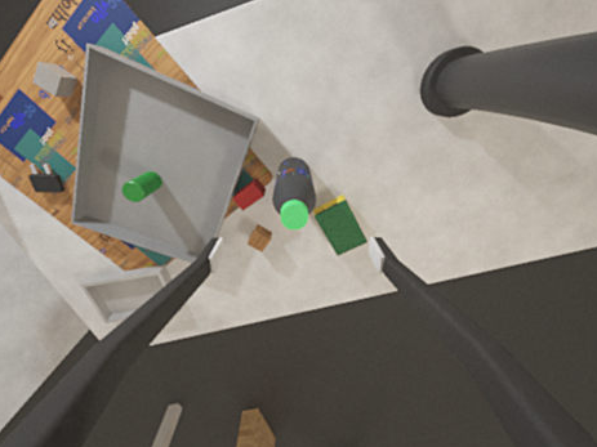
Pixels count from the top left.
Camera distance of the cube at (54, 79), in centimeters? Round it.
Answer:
Roughly 34cm.
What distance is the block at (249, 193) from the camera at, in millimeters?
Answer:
Roughly 412mm.
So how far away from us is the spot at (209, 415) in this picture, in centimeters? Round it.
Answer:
Roughly 232cm.
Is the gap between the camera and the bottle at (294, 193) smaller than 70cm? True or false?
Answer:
True.
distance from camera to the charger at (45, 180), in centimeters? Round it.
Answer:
Roughly 42cm.
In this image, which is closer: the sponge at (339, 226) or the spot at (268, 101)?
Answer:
The spot at (268, 101).
